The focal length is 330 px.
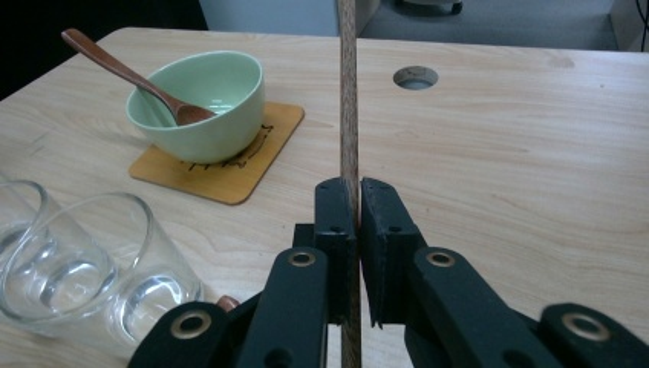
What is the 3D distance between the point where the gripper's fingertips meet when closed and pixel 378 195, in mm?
19

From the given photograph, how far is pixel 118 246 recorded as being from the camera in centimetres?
22.4

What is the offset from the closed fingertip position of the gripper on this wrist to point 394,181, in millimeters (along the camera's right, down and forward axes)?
(51, -11, 165)

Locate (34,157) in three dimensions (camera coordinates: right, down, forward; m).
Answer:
(-0.324, -0.031, 0.369)

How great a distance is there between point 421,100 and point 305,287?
32.2cm

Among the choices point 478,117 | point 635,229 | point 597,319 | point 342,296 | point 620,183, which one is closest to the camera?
point 597,319

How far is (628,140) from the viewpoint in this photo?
0.276 metres

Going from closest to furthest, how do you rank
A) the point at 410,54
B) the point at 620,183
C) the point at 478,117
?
the point at 620,183 < the point at 478,117 < the point at 410,54

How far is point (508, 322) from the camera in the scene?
0.175ft

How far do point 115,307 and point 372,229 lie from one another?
0.140 m

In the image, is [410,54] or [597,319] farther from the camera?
[410,54]

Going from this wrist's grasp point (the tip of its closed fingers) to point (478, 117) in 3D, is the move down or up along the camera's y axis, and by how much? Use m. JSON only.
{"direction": "up", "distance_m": 0.073}

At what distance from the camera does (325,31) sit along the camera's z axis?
159.2cm

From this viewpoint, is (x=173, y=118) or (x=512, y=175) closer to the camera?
(x=512, y=175)

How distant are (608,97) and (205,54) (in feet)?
1.285

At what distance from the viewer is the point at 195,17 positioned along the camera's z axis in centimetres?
147.6

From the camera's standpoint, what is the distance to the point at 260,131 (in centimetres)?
34.1

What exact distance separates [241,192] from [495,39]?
166.8cm

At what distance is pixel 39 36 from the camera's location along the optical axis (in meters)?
1.146

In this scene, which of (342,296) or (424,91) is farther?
(424,91)

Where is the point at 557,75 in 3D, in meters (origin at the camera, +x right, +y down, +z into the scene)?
(0.246, -0.114, 0.344)

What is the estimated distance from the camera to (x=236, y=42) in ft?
1.634

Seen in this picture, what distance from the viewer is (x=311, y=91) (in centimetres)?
38.3

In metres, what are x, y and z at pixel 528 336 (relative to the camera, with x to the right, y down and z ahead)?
(0.032, 0.023, 0.050)

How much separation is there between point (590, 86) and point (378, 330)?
32.2 cm

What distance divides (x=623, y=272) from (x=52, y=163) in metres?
0.511

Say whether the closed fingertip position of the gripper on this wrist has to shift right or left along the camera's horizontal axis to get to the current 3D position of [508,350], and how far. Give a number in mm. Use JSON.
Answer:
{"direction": "right", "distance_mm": 18}
